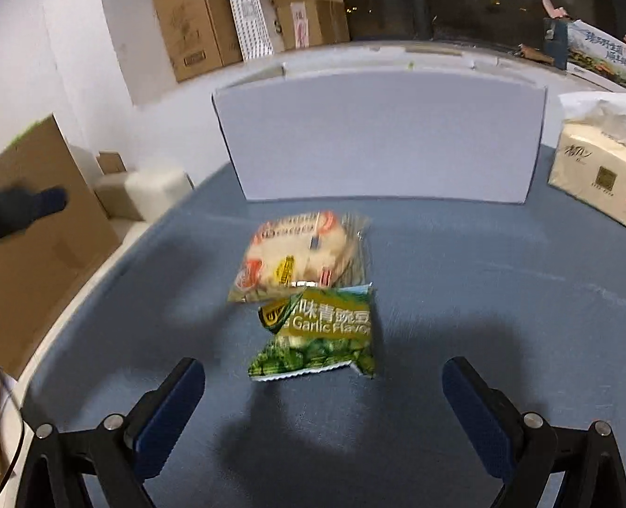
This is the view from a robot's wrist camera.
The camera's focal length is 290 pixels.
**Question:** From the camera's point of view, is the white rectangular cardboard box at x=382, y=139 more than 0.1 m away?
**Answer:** yes

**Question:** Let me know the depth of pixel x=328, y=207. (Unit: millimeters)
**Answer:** Somewhere near 260 mm.

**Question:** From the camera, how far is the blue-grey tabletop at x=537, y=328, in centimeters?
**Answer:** Close to 13.4 cm.

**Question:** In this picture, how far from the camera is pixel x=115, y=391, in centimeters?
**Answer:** 15.3 cm or so.

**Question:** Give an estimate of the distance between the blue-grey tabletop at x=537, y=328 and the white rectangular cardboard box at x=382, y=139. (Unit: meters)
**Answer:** Around 0.182 m, point to point.

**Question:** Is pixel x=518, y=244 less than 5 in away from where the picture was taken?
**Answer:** no

